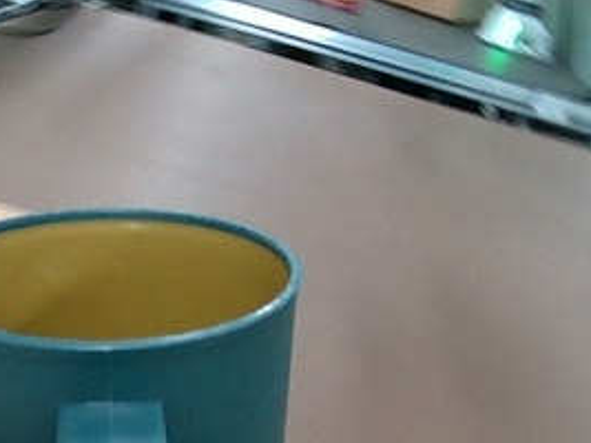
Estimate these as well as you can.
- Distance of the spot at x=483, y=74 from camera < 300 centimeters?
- Yes
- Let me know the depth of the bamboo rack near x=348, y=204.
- I can't tell, because I don't see any bamboo rack.
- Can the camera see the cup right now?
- Yes
